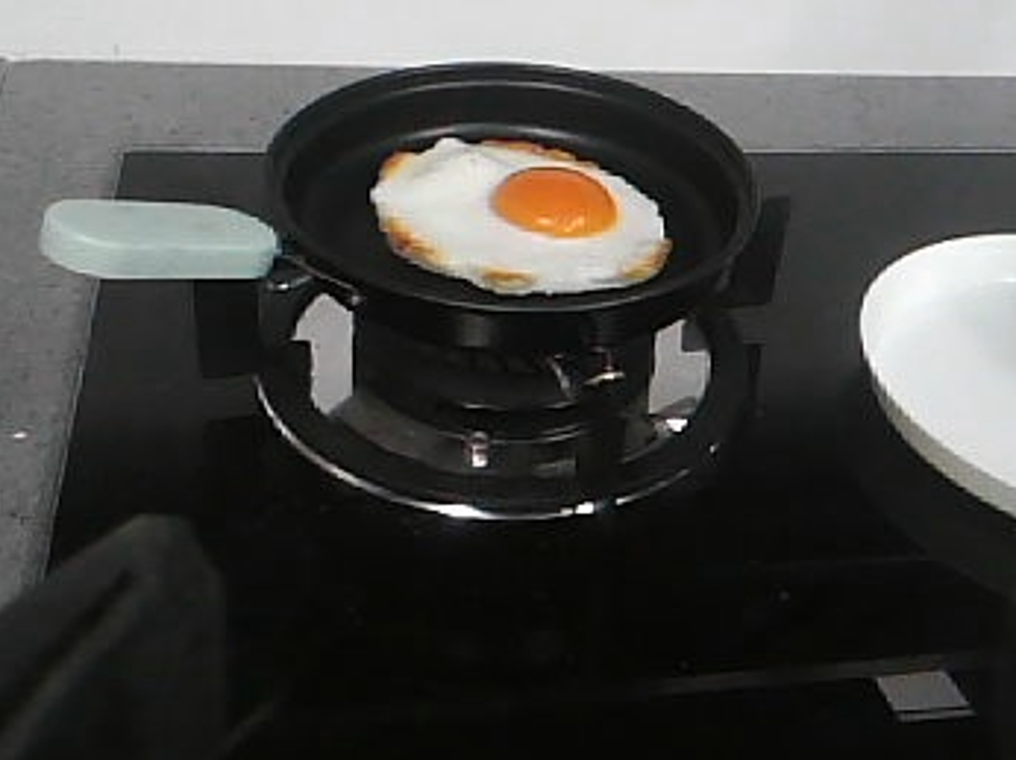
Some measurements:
| distance camera to the pan handle located at (x=92, y=239) (centimetres) | 36.7 |
| length estimate for the pan handle located at (x=92, y=239) (centimetres) | 6.2 |
| the egg located at (x=503, y=212) depth value (centimetres) | 48.2 |
